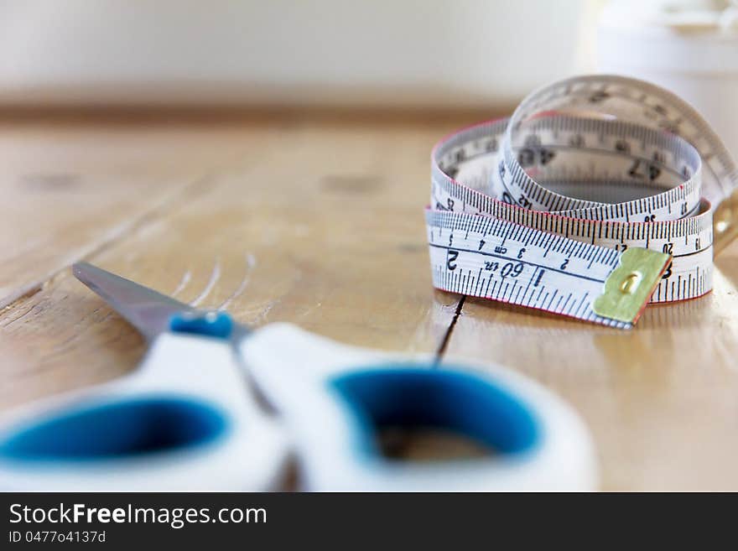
> Grasp planning: width of the golden metal piece near x=631, y=284? Measure in cm. Leave out the unit.
1.0
> How much is the distance from the metal scissor blade near x=132, y=299 to the golden metal piece near x=631, y=284? Measure in cm. Leave out the unit.
10.4
> Hey, which is nearer the camera, the golden metal piece near x=631, y=284 or the white scissor handle near x=414, y=394?
white scissor handle
> What would a ruler say the golden metal piece near x=631, y=284 is, lengthwise? Measure in cm. Leave out the unit.
1.7
> Depth to the metal scissor blade, please. Measure in cm. Leave out the unit.
27.5
